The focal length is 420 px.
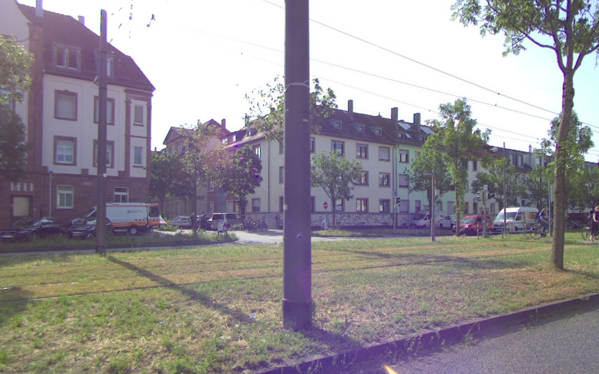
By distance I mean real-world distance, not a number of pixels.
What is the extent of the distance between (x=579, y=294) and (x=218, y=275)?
643 centimetres

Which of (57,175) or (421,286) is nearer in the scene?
(421,286)

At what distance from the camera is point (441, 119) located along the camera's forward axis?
27.3 metres

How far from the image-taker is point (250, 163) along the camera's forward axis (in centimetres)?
4228

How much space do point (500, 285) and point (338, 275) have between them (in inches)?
115

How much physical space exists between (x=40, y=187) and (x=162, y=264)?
1011 inches

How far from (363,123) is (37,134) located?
3718 centimetres

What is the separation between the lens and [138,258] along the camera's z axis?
12.0 meters

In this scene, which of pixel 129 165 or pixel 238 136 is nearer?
pixel 129 165

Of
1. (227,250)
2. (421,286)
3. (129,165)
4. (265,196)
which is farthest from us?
(265,196)

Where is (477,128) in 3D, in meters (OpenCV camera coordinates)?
(11.36, -3.59, 27.35)

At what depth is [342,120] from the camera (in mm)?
52271

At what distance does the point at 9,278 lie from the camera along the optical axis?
799 centimetres

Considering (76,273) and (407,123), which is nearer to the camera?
(76,273)

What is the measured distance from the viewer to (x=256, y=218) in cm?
4970

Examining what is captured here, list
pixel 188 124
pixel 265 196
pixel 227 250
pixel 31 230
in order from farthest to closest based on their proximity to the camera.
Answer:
pixel 265 196
pixel 188 124
pixel 31 230
pixel 227 250

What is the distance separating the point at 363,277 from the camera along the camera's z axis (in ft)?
26.9

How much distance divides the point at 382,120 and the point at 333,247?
45.8m

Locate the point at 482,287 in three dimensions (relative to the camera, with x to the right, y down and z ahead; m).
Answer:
(3.11, 1.65, 7.18)

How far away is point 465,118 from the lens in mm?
25554

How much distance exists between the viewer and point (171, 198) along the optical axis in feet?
246

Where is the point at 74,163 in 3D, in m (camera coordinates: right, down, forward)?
(-17.69, -1.79, 31.92)

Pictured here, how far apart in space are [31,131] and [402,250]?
1133 inches
